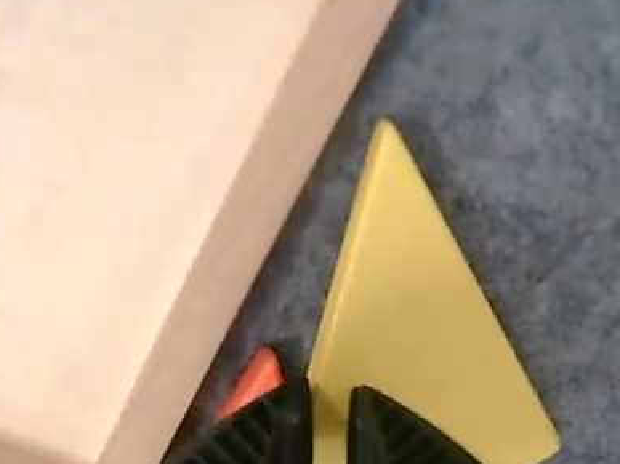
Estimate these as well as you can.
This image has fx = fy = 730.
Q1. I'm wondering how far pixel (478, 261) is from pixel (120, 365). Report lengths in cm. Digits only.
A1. 6.5

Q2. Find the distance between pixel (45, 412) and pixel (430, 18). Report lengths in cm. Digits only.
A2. 9.4

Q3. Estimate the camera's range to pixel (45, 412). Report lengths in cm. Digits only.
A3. 13.2

